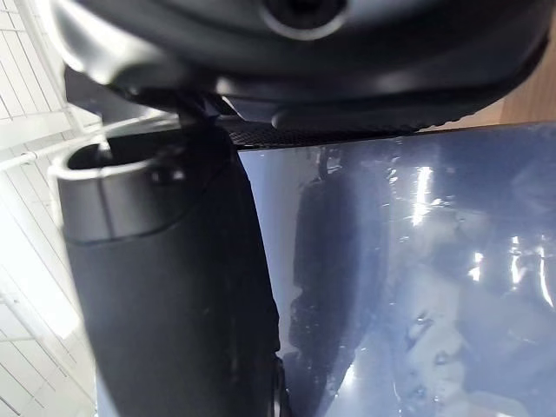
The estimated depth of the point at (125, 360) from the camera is 0.057 meters.
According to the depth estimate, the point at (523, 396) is 0.082 meters from the camera.
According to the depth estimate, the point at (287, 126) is 0.066 meters from the camera.
